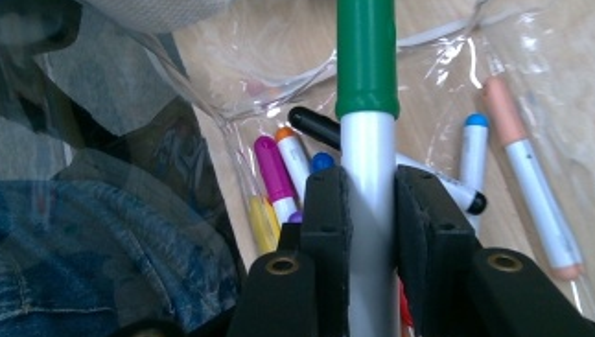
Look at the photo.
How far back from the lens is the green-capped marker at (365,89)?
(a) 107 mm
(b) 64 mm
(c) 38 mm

a

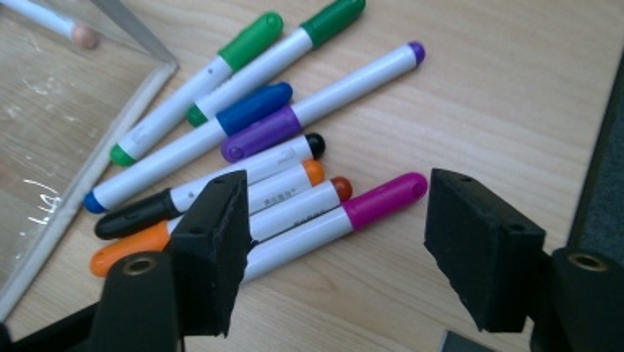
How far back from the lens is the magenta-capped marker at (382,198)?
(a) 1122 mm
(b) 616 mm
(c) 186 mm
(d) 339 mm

c

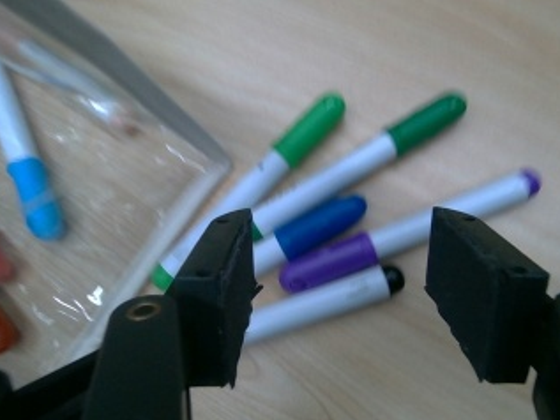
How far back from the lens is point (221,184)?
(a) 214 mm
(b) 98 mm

a

